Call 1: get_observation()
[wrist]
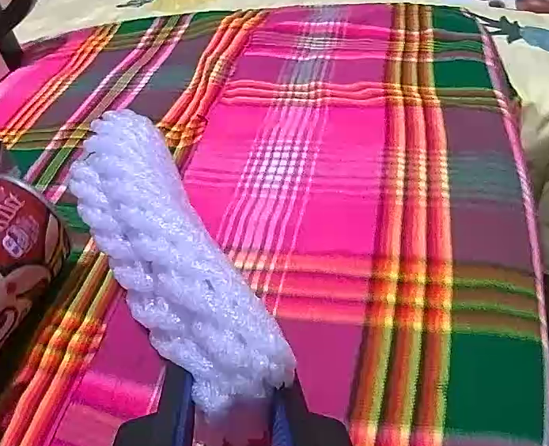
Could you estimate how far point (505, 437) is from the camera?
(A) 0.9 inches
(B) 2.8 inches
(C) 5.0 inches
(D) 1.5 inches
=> (C) 5.0 inches
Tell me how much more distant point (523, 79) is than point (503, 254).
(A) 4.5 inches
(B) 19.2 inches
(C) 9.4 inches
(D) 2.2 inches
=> (C) 9.4 inches
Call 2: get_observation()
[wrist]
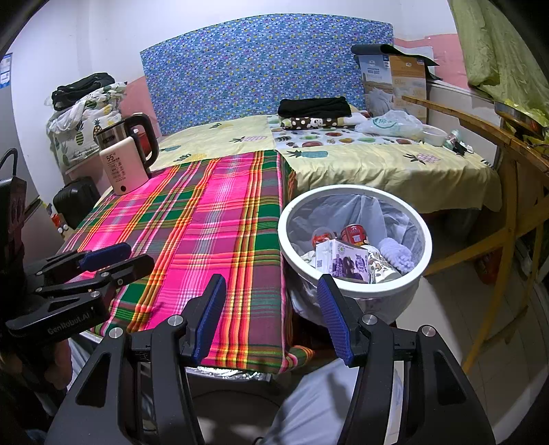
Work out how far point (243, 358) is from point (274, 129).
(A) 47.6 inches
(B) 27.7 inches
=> (A) 47.6 inches
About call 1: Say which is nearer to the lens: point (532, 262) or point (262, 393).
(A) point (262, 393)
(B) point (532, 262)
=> (A) point (262, 393)
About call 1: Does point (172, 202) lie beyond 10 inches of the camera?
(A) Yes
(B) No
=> (B) No
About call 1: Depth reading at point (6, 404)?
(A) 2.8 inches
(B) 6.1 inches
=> (B) 6.1 inches
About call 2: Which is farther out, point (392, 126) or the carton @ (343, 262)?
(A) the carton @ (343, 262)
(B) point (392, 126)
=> (B) point (392, 126)
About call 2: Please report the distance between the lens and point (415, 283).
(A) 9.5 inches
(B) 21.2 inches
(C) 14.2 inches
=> (A) 9.5 inches
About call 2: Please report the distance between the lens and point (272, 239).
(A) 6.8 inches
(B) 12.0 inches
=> (B) 12.0 inches
